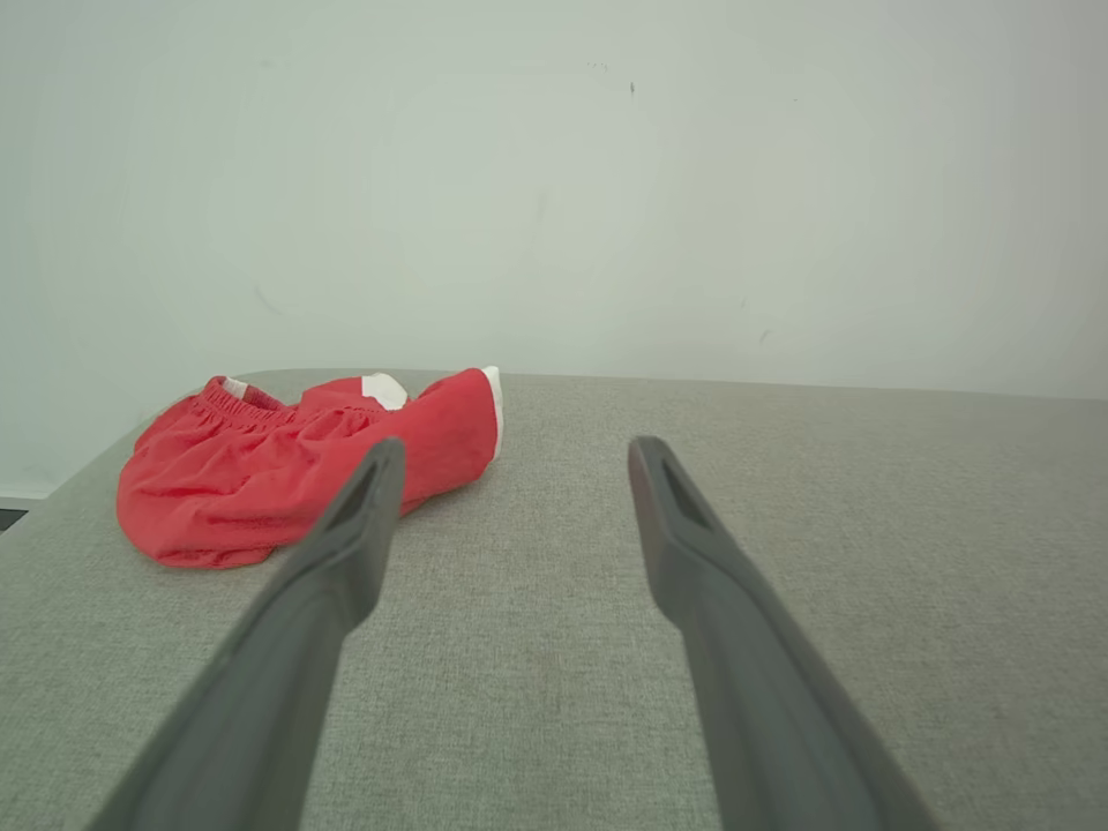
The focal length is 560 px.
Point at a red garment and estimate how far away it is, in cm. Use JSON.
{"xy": [245, 459], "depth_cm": 32.0}
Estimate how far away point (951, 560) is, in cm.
28.3
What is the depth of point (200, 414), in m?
0.362
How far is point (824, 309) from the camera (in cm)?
63.8
